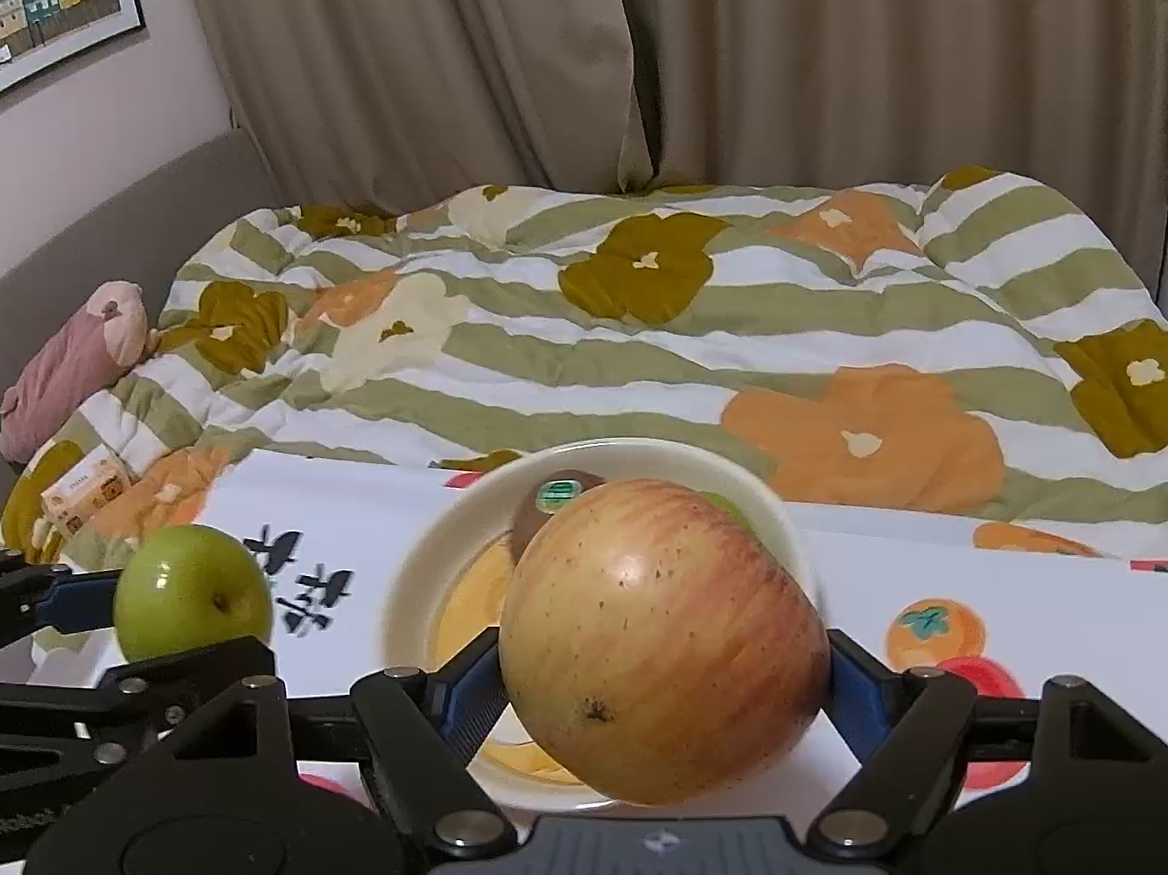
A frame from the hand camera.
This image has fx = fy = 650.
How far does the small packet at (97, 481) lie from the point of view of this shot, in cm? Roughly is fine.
71 centimetres
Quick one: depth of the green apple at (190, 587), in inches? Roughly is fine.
6 inches
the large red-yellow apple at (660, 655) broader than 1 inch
yes
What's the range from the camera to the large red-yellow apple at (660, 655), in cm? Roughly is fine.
10 centimetres
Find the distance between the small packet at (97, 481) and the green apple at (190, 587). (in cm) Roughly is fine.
91 centimetres
